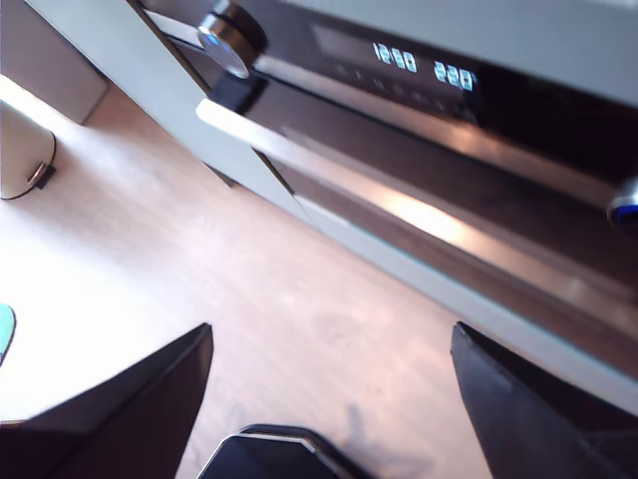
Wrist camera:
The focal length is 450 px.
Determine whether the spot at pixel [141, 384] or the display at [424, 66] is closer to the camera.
The spot at pixel [141, 384].
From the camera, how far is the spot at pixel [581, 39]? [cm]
Roughly 16.4cm from the viewpoint.
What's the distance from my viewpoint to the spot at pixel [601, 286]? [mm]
It's about 308mm away.
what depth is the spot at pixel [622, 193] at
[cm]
Approximately 23.8cm.
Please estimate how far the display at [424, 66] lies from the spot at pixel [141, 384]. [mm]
It's about 215mm.
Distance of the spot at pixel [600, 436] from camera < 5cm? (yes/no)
no
